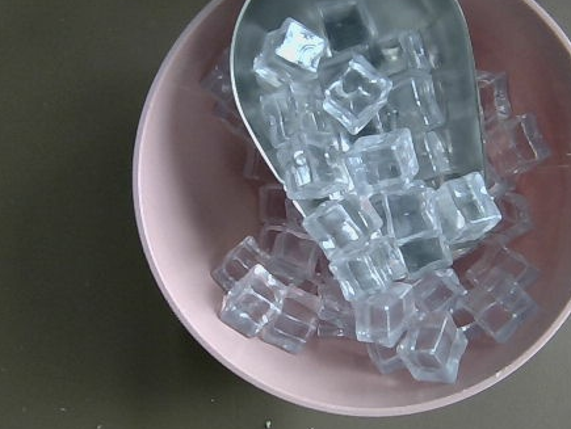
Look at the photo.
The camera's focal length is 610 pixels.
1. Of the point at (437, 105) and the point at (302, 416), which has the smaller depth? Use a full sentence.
Depth-wise, of the point at (437, 105) and the point at (302, 416), the nearer is the point at (437, 105).
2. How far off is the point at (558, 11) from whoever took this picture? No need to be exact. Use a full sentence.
The range from the camera to the point at (558, 11) is 344 millimeters.
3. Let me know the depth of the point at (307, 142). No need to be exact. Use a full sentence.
From where the picture was taken, the point at (307, 142) is about 261 millimeters away.
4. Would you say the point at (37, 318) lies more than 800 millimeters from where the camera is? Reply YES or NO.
NO
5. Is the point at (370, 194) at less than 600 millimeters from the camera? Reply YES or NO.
YES
